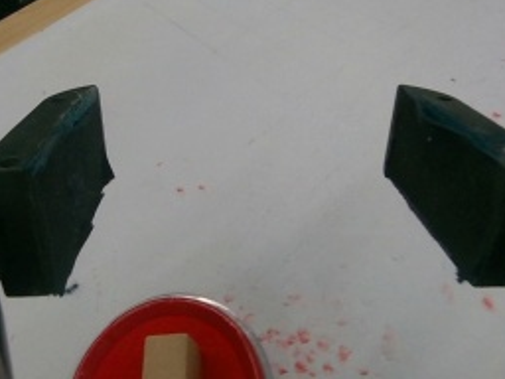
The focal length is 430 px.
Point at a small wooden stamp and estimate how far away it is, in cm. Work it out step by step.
Position in the image: (164, 358)
Edge pixels: (144, 356), (200, 356)
Size in the image = 200 - 144 = 56 px
True size ≈ 2.0 cm
Distance from the camera = focal length * true size / size in the image = 430 * 2.0 / 56 = 15.4 cm
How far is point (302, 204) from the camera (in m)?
0.209
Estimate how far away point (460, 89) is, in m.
0.232
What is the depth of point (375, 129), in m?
0.227
